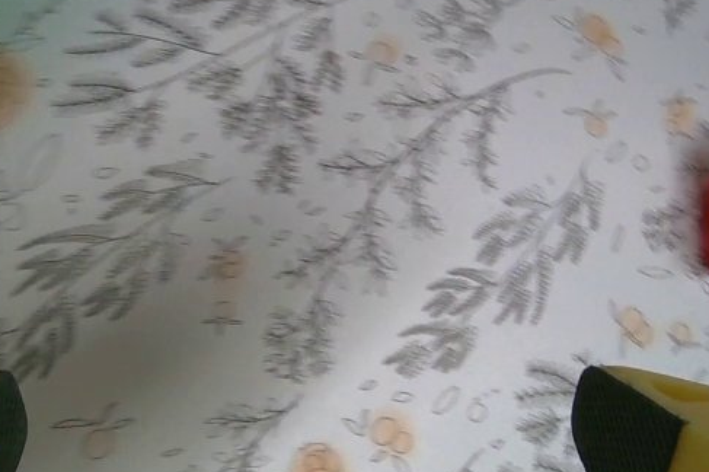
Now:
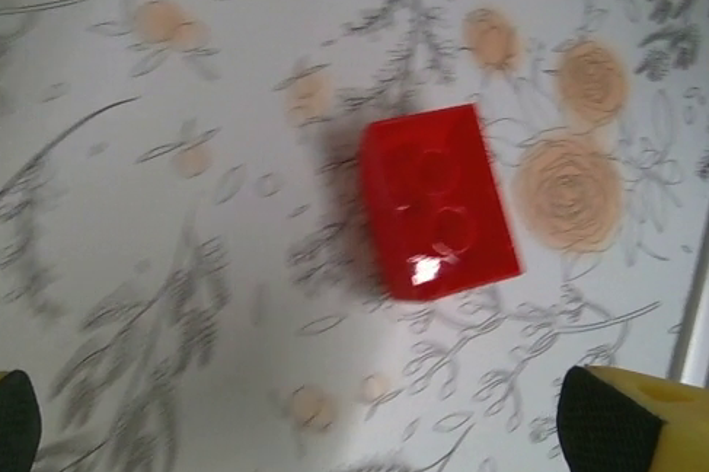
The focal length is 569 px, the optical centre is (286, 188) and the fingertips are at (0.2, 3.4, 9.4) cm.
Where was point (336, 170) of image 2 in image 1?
[687, 172]
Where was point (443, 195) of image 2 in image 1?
out of view
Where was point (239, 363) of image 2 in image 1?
[596, 272]
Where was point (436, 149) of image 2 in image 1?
out of view
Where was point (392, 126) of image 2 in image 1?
out of view
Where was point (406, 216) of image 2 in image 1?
out of view
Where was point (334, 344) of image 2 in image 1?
[660, 289]
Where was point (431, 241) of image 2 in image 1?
out of view
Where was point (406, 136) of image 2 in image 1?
out of view
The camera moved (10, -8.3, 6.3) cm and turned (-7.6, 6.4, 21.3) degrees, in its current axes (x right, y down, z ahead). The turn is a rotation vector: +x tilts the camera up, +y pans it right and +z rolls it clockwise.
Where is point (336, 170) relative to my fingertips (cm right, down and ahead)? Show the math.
In image 1: (687, 172)
Lens distortion: small
With the camera's turn undone = (687, 172) rotated by (7.6, -6.4, -21.3) degrees = (565, -28)
Shift in x = 565 − 336 = 229 px
Pixels from centre = 565 − 286 = 279 px
Depth = (focal length × move right − pixels from centre × move ahead) ÷ shift = (569 × 10 − 279 × 6.3) ÷ 229 = (5690 − 1757.7) ÷ 229 = 3932.3 ÷ 229 = 17.2 cm
Right of the camera = (x − centre x) × depth ÷ focal length = (336 − 286) × 17.2 ÷ 569 = 1.5 cm
Down from the camera = (y − centre y) × depth ÷ focal length = (170 − 188) × 17.2 ÷ 569 = -0.5 cm
Offset = (right, down, depth) − fingertips = (1.5, -0.5, 17.2) − (0.2, 3.4, 9.4) = (1.3, -3.9, 7.8) cm
Between the fingers? no
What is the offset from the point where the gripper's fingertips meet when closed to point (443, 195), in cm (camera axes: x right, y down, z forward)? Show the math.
In image 1: out of view, so can't triangulate
Estimated depth ≈ 15.0 cm
Right of the camera = (x − centre x) × depth ÷ focal length = (443 − 286) × 15.0 ÷ 569 = 4.1 cm
Down from the camera = (y − centre y) × depth ÷ focal length = (195 − 188) × 15.0 ÷ 569 = 0.2 cm
Offset = (right, down, depth) − fingertips = (4.1, 0.2, 15.0) − (0.2, 3.4, 9.4) = (3.9, -3.2, 5.6) cm
Between the fingers? no
